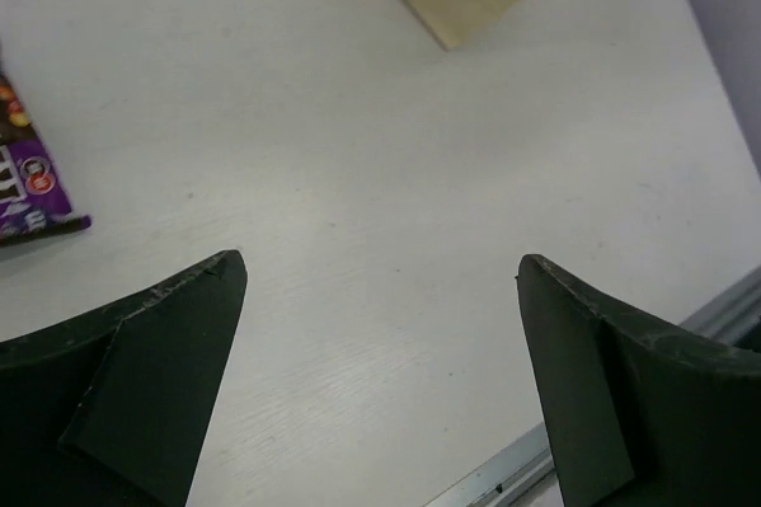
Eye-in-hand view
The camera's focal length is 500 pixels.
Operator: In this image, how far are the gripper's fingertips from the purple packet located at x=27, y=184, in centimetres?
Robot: 21.7cm
